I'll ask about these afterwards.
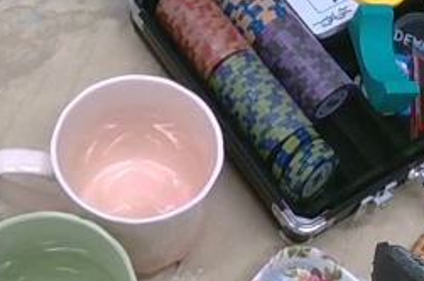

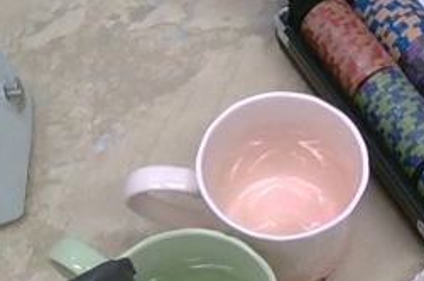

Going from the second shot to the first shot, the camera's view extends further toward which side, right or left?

right

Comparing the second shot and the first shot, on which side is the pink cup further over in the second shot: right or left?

right

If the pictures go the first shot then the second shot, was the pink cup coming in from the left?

yes

